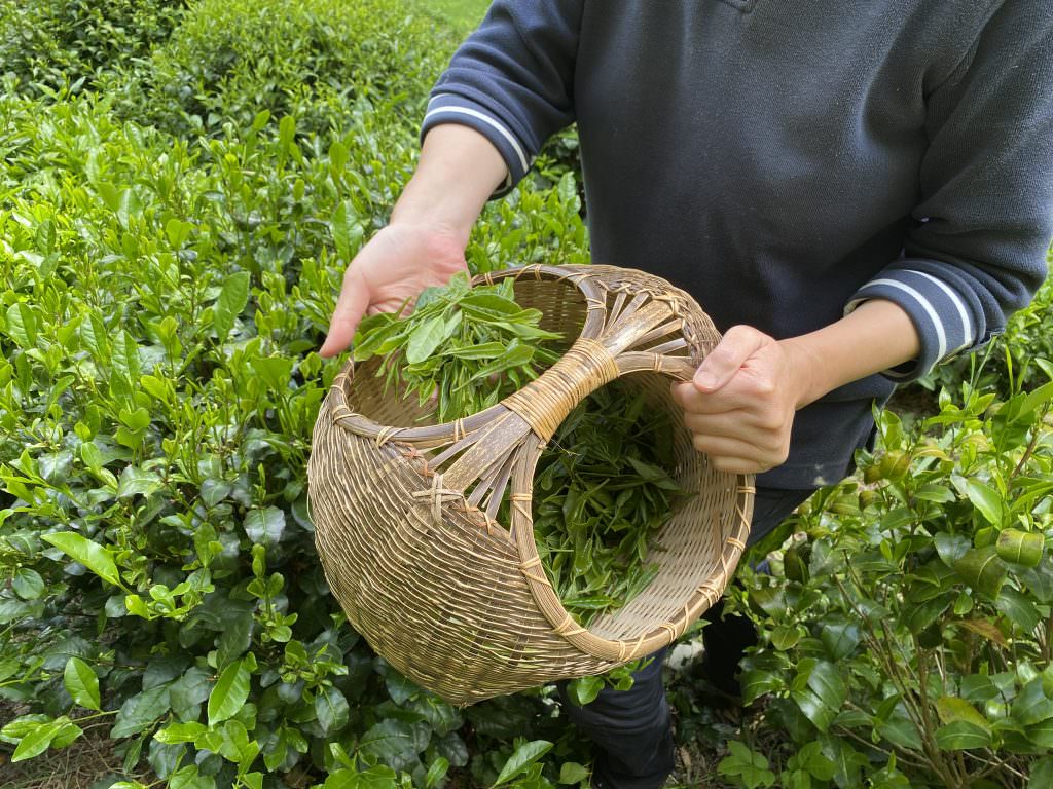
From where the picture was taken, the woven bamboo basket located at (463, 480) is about 25 in away.
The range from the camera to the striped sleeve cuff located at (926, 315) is 29 in.
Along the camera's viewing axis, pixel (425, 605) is 26 in out.
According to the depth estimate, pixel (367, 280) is 31 in from the camera.
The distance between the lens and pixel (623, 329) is 28 in.
